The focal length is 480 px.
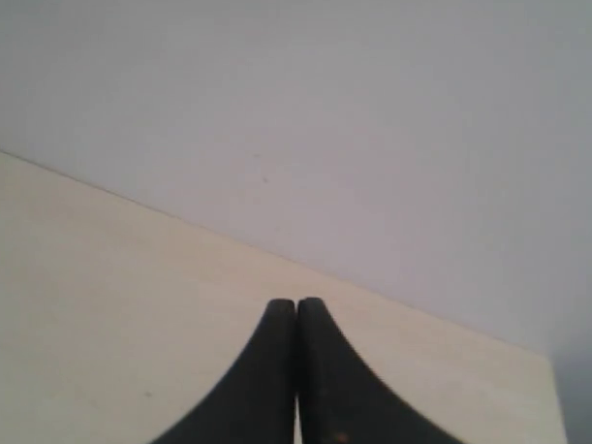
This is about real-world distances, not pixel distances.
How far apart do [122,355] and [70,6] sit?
8.77 inches

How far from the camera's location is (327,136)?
319mm

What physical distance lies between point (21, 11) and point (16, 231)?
15.4 centimetres

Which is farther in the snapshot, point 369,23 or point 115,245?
point 115,245

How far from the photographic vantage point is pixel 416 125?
0.303 meters

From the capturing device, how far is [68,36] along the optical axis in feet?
0.967

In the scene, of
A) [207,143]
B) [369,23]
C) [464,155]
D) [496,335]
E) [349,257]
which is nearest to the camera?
[369,23]

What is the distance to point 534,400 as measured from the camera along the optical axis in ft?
1.433

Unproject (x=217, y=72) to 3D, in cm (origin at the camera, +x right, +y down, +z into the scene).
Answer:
(-4.9, -9.4, 29.7)

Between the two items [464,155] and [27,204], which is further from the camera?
[27,204]

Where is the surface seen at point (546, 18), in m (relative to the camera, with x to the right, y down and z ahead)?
(0.130, -0.105, 0.247)

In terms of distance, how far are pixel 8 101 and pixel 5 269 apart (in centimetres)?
12.0

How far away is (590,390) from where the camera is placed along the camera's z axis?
1.654ft

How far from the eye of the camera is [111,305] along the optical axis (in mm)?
343

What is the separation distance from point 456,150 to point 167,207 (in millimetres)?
233

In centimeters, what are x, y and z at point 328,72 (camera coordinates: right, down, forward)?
(2.0, -9.0, 28.5)

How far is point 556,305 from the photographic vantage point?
0.412m

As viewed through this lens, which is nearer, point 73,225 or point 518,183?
point 518,183

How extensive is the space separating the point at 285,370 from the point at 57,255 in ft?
1.040

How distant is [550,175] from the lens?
316mm

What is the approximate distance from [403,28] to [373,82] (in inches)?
1.42

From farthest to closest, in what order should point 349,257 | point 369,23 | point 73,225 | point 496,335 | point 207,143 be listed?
point 496,335 > point 349,257 > point 73,225 > point 207,143 > point 369,23

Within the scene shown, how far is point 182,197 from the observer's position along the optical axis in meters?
0.386
